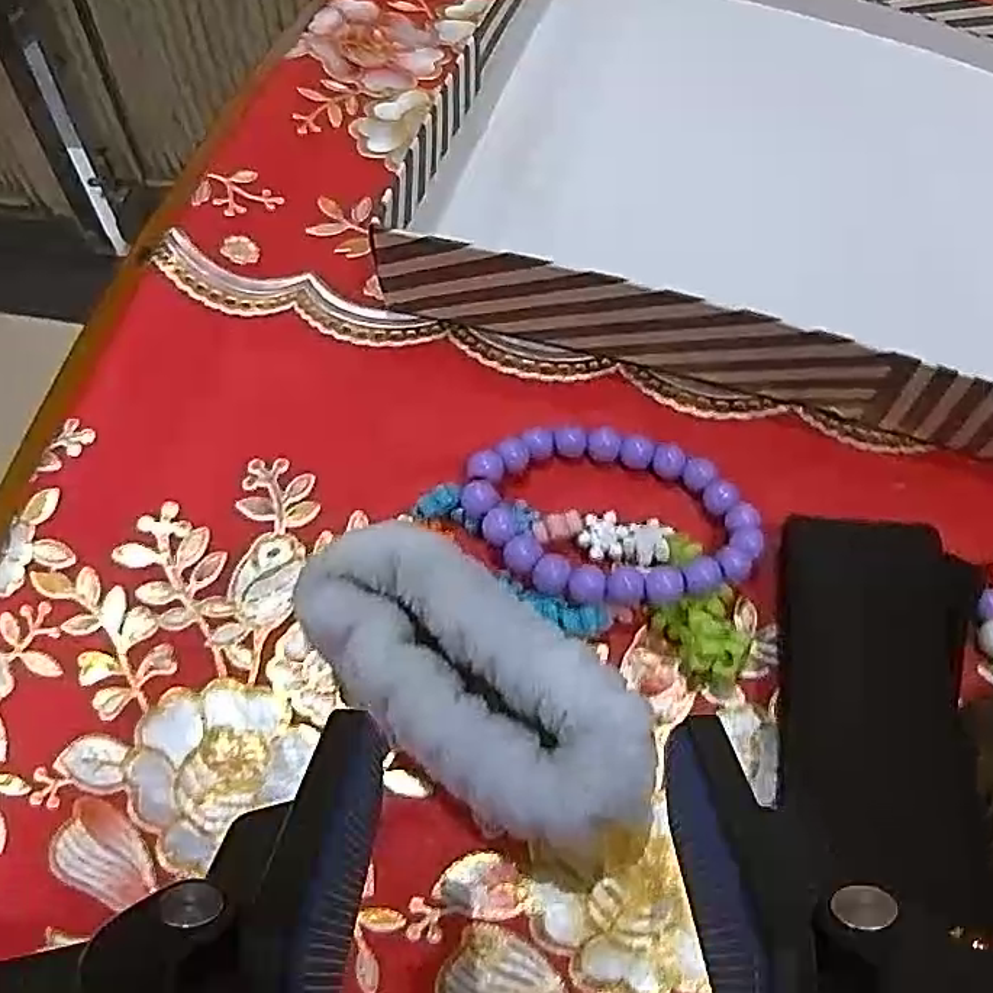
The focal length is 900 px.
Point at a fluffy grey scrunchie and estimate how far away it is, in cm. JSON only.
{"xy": [510, 709], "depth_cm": 17.4}
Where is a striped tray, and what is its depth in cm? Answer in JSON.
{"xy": [438, 277], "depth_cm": 24.2}
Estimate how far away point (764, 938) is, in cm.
7.7
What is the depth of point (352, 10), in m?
0.320
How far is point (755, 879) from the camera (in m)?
0.085
